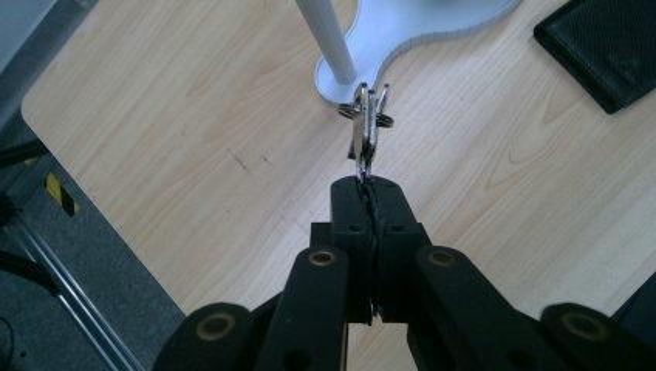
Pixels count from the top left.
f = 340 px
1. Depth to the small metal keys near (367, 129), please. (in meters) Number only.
0.114
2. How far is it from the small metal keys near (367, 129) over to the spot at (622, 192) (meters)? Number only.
0.259
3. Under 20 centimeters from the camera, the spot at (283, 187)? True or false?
False
